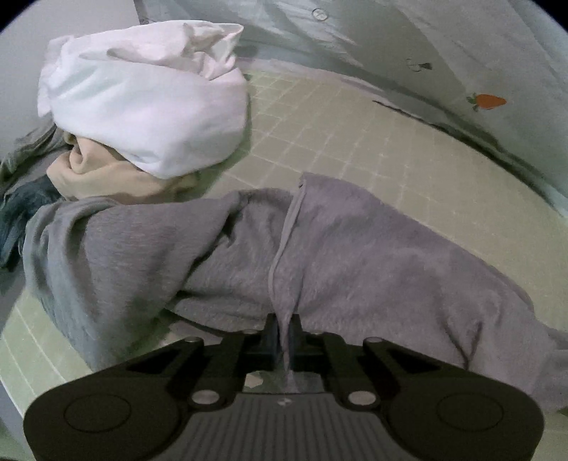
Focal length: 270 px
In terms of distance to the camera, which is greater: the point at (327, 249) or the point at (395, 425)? point at (327, 249)
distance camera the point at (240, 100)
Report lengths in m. 0.281
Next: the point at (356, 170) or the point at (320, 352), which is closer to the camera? point at (320, 352)
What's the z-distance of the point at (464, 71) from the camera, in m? 0.256
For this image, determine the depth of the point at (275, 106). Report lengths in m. 0.366
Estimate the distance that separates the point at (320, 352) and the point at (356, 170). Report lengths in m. 0.266
